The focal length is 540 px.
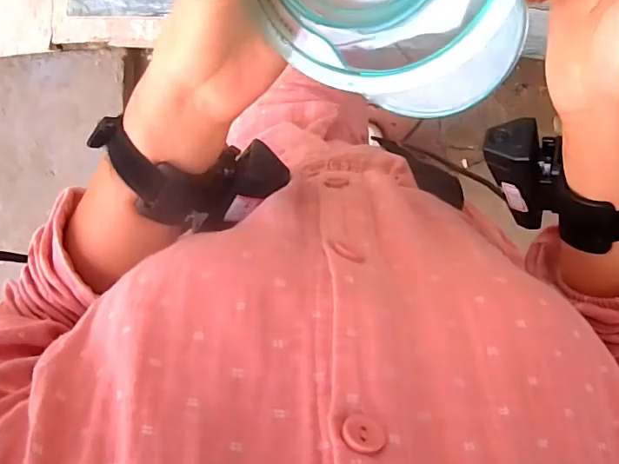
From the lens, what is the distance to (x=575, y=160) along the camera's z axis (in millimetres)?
242

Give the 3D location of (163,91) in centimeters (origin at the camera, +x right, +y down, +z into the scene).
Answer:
(-7.4, -6.7, 25.1)

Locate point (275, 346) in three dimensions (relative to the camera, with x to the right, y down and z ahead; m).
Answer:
(-0.014, 0.042, 0.195)

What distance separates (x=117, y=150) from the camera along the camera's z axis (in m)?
0.273

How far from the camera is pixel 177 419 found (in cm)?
16.8

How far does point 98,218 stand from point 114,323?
100 mm

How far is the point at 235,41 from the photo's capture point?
0.250 metres

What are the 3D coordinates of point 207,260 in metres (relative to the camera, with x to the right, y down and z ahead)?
(-0.043, 0.012, 0.220)

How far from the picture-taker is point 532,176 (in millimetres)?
276

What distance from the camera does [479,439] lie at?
171mm

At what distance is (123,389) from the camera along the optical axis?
0.578ft

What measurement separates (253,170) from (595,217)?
7.42 inches

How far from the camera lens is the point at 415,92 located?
22.6 centimetres

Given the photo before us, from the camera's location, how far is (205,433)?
16.7 cm
